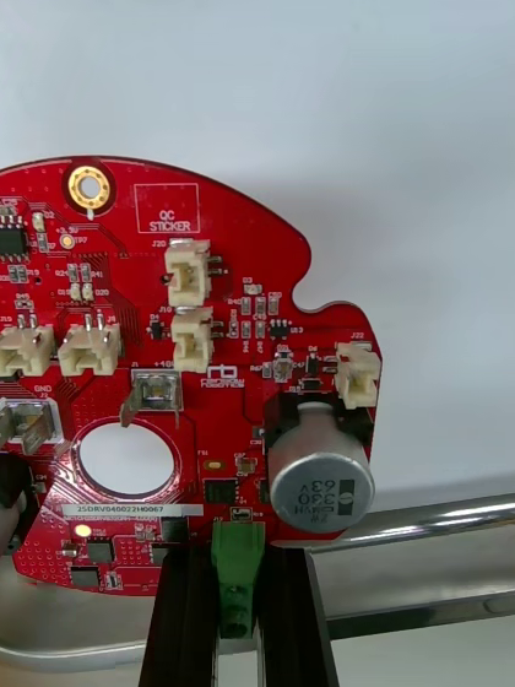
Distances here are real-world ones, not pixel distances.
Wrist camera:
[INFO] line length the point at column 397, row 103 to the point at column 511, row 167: 4 centimeters
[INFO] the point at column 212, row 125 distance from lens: 11 centimeters
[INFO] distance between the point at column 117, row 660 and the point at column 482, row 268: 16 centimeters
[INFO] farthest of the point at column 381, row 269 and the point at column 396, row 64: the point at column 381, row 269
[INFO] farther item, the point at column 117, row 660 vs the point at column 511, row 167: the point at column 117, row 660
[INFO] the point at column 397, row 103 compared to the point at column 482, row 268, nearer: the point at column 397, row 103
